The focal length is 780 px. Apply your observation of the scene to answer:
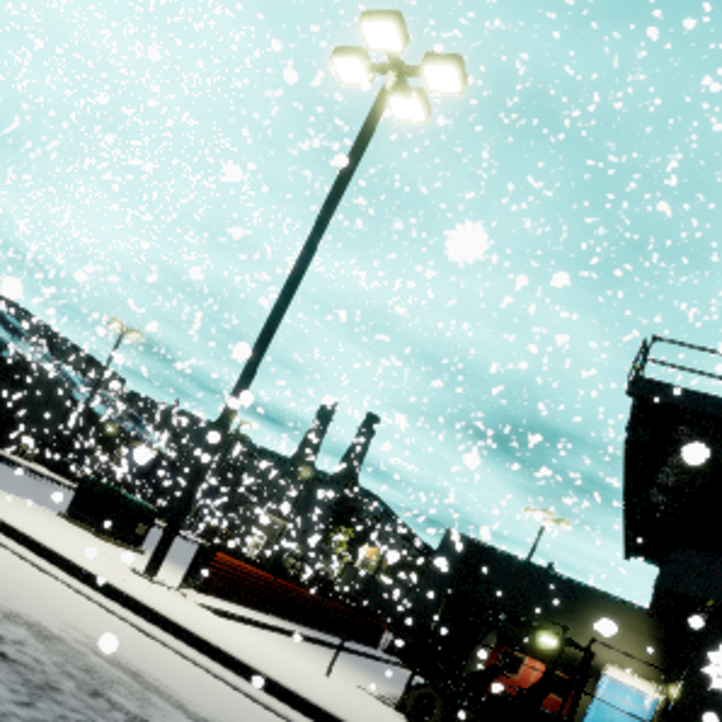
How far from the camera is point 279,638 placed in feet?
48.8

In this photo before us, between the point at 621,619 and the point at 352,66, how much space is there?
19009 millimetres

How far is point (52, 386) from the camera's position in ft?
109

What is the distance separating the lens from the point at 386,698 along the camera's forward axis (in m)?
13.0

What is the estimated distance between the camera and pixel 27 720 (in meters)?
3.98

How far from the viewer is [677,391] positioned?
1564 centimetres

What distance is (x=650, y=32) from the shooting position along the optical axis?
880 centimetres

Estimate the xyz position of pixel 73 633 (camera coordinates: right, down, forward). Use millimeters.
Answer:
(-2751, 2619, 6777)

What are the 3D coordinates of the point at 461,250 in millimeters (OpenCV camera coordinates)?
(285, -320, 2622)

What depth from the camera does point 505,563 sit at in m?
27.2

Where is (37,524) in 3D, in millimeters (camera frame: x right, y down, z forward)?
(-5441, 2751, 12018)

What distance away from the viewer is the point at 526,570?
88.3 feet

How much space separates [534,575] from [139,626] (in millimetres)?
20414

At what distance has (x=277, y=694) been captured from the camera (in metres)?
8.24
